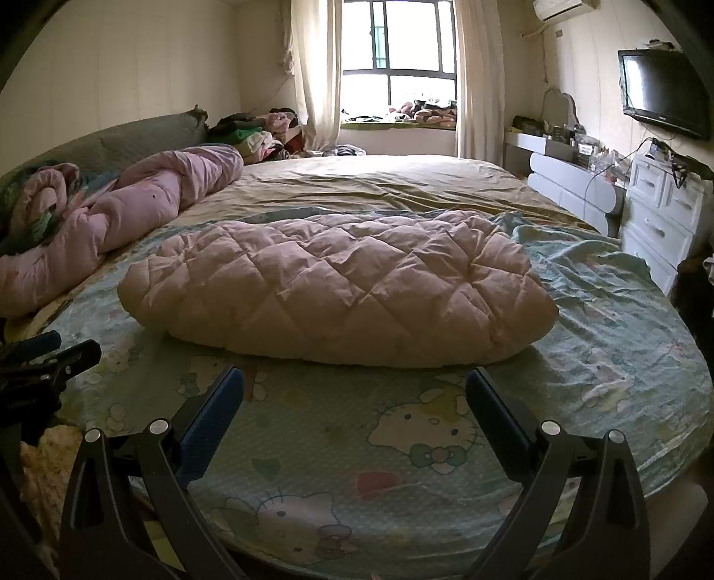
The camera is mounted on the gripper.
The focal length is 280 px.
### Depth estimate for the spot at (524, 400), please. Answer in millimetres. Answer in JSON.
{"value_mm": 226}

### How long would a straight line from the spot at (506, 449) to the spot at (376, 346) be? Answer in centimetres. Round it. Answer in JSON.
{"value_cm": 20}

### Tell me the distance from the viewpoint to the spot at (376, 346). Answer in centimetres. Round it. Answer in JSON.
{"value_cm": 26}

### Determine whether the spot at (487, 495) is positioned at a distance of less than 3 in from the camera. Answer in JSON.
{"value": false}

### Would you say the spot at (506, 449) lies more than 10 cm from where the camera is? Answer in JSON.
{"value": false}

